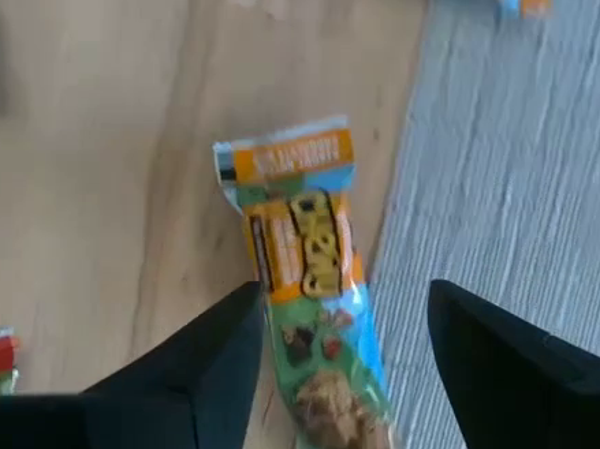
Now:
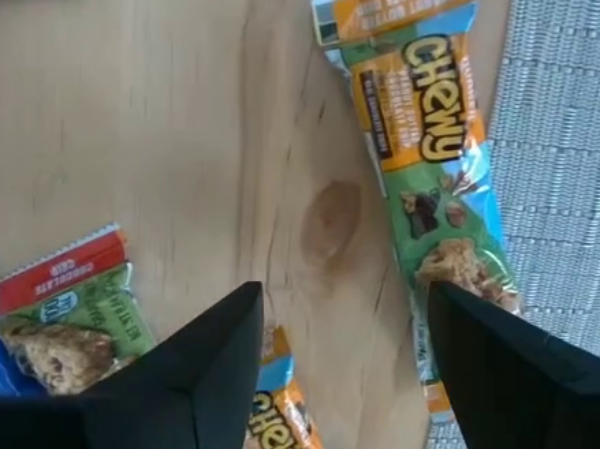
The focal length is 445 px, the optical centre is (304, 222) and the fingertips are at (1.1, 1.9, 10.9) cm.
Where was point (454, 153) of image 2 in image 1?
[331, 291]
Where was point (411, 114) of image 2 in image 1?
[293, 255]
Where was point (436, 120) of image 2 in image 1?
[316, 262]
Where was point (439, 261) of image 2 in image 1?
[314, 390]
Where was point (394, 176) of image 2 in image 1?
[276, 308]
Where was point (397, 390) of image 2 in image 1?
out of view
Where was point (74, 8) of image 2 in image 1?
out of view
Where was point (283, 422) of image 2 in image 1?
out of view
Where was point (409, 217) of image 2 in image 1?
[288, 347]
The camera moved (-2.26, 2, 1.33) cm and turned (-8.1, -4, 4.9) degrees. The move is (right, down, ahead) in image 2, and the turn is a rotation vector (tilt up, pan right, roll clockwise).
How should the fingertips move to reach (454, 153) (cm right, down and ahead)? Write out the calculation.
In image 1: (331, 291)
Lens distortion: small
Corrected for the turn = (331, 291) rotated by (8.1, 4, -4.9) degrees = (365, 224)
Shift in x = 365 − 454 = -89 px
Pixels from centre = 365 − 304 = 61 px
Depth = (focal length × move right − pixels from centre × move ahead) / shift = (445 × (-2.26) − 61 × 1.33) / (-89) = (-1005.7 − 81.13) / (-89) = -1086.83 / (-89) = 12.2 cm
Right of the camera = (x − centre x) × depth / focal length = (454 − 304) × 12.2 / 445 = 4.1 cm
Down from the camera = (y − centre y) × depth / focal length = (153 − 222) × 12.2 / 445 = -1.9 cm
From the fingertips = (right, down, depth) − fingertips = (4.1, -1.9, 12.2) − (1.1, 1.9, 10.9) = (3.0, -3.8, 1.3) cm
Between the fingers? no
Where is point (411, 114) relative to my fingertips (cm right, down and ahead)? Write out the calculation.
In image 1: (293, 255)
Lens distortion: small
Corrected for the turn = (293, 255) rotated by (8.1, 4, -4.9) degrees = (324, 192)
Shift in x = 324 − 411 = -87 px
Pixels from centre = 324 − 304 = 20 px
Depth = (focal length × move right − pixels from centre × move ahead) / shift = (445 × (-2.26) − 20 × 1.33) / (-87) = (-1005.7 − 26.6) / (-87) = -1032.3 / (-87) = 11.9 cm
Right of the camera = (x − centre x) × depth / focal length = (411 − 304) × 11.9 / 445 = 2.9 cm
Down from the camera = (y − centre y) × depth / focal length = (114 − 222) × 11.9 / 445 = -2.9 cm
From the fingertips = (right, down, depth) − fingertips = (2.9, -2.9, 11.9) − (1.1, 1.9, 10.9) = (1.8, -4.8, 1.0) cm
Between the fingers? no
